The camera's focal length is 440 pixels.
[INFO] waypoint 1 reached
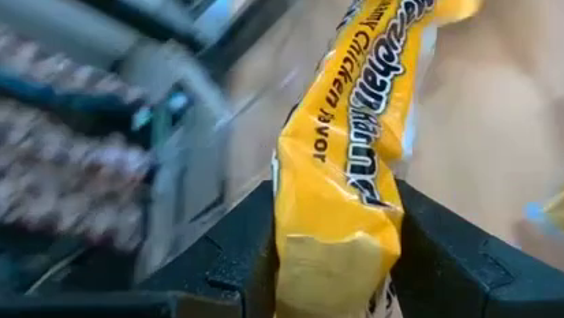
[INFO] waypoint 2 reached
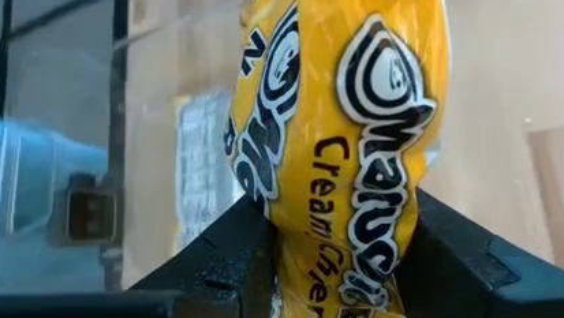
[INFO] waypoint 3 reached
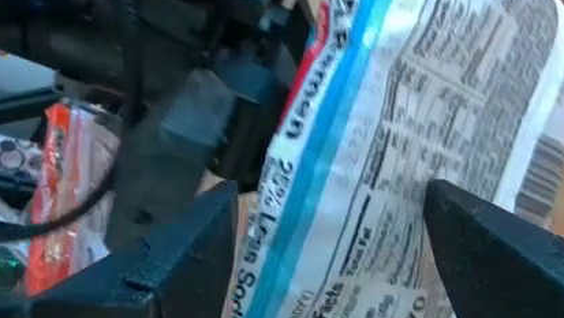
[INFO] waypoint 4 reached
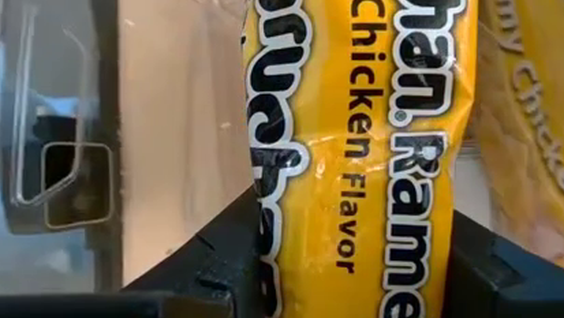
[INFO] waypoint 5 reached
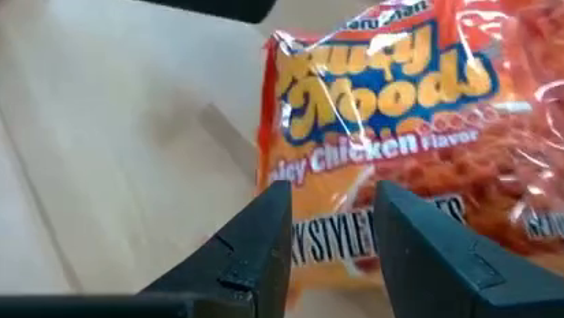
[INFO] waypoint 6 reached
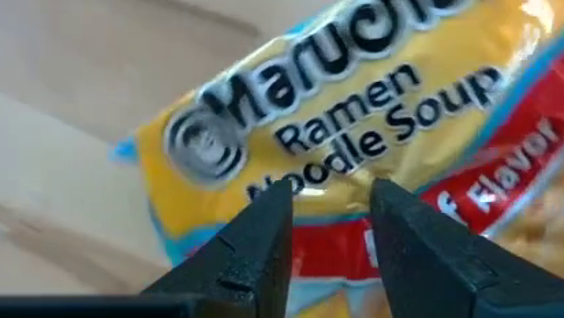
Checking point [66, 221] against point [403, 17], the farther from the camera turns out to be point [66, 221].
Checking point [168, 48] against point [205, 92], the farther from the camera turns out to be point [168, 48].
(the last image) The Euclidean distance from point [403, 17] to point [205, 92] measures 5.1 cm.
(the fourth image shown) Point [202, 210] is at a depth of 24.7 cm.
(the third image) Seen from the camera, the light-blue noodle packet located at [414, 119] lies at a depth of 10.3 cm.
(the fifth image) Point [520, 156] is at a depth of 12.2 cm.
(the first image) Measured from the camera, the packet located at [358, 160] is 9.0 cm away.
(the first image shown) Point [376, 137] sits 9.4 cm from the camera.
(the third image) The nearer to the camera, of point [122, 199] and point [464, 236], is point [464, 236].
